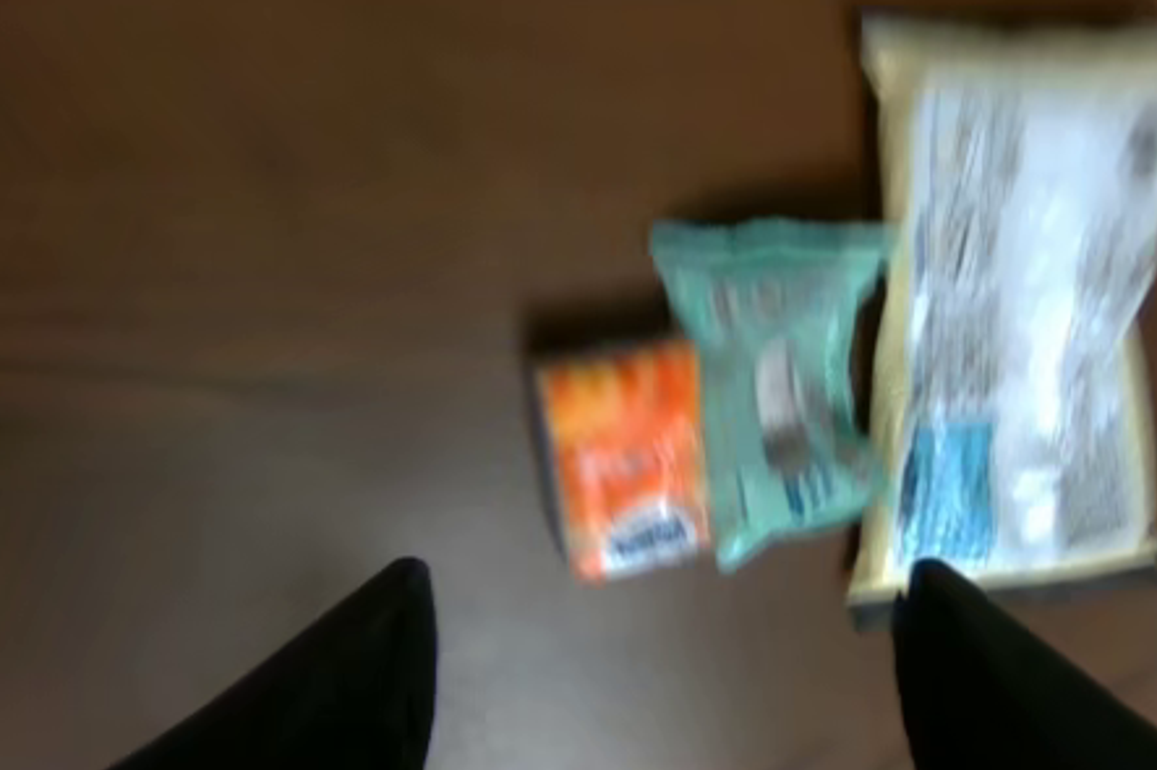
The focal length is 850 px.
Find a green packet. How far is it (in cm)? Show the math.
Location: (771, 280)
Edge pixels: (769, 220), (785, 535)
Size in the image = √((785 − 769)² + (535 − 220)²) = 315 px
Physical size ≈ 11.0 cm
Depth = focal length × physical size ÷ size in the image = 850 × 11.0 ÷ 315 = 29.7 cm
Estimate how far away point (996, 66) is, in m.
0.29
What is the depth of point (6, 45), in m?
0.23
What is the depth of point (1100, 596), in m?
0.39
